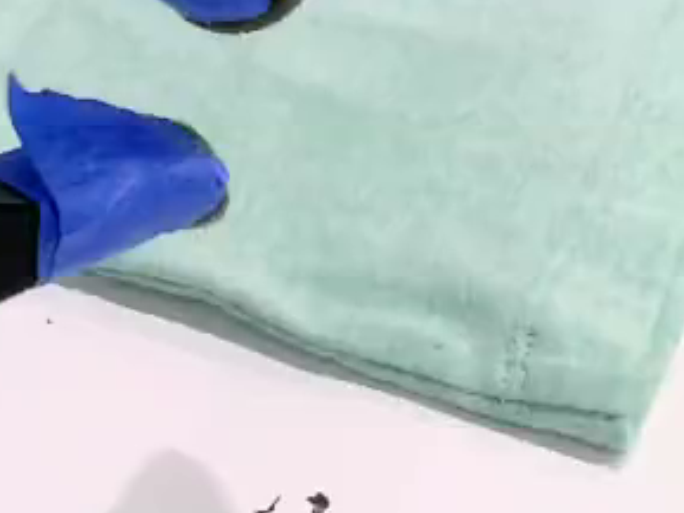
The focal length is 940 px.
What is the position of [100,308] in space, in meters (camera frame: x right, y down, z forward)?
(-0.067, 0.014, 0.257)

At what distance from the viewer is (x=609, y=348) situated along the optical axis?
0.239 metres

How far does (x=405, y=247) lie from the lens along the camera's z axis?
0.855ft

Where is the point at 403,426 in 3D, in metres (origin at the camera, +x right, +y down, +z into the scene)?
(0.015, 0.041, 0.231)

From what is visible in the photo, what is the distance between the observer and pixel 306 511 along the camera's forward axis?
0.217 m

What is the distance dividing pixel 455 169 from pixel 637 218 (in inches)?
2.07

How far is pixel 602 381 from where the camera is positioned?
234 mm

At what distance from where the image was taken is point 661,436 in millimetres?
226

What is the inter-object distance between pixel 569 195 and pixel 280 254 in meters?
0.084

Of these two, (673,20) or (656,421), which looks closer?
(656,421)

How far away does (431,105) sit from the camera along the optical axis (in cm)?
29.6

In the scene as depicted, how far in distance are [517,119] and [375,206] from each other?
0.186 feet

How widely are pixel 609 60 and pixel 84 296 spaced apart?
183mm

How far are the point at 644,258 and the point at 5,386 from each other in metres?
0.174

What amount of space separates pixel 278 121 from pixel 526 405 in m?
0.119

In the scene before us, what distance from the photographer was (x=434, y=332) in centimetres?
24.5

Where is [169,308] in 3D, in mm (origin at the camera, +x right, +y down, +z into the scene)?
(-48, 14, 256)

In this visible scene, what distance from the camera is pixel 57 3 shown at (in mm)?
340

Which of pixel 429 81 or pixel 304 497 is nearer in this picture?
pixel 304 497

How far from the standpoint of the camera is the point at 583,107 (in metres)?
0.294
